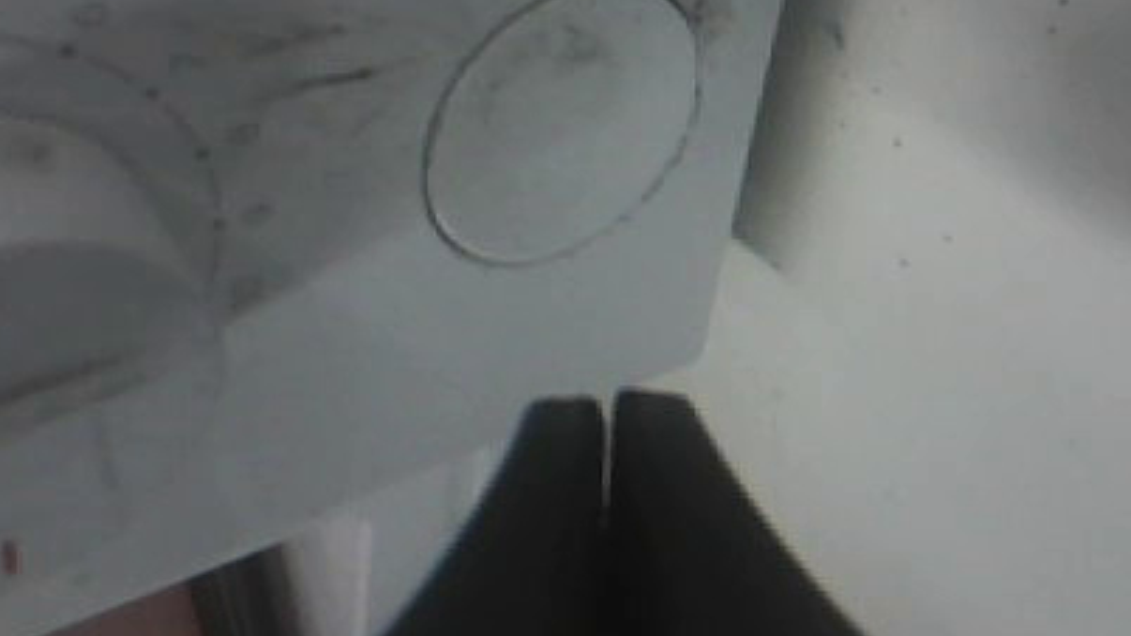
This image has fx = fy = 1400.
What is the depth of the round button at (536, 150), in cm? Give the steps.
True size ≈ 3.5 cm
Endpoints: (446, 241), (679, 8)
Apparent size = √((679 - 446)² + (241 - 8)²) = 330 px
Distance from the camera = focal length × true size / apparent size = 1400 × 3.5 / 330 = 14.8 cm
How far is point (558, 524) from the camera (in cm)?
9.3
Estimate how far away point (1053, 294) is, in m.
0.16
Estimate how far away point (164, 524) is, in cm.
14.4
